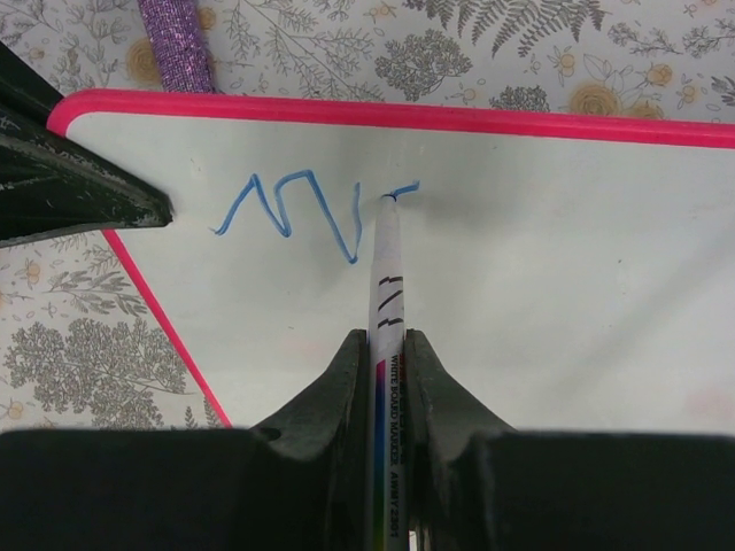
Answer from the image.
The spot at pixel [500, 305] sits 21.7 centimeters from the camera.
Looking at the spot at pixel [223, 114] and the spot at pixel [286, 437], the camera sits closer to the spot at pixel [286, 437].
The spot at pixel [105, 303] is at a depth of 41.6 centimeters.
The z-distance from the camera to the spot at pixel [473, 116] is 14.7 centimeters.
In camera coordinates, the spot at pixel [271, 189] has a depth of 17.7 centimeters.
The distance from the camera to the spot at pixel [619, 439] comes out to 3.3 centimeters.
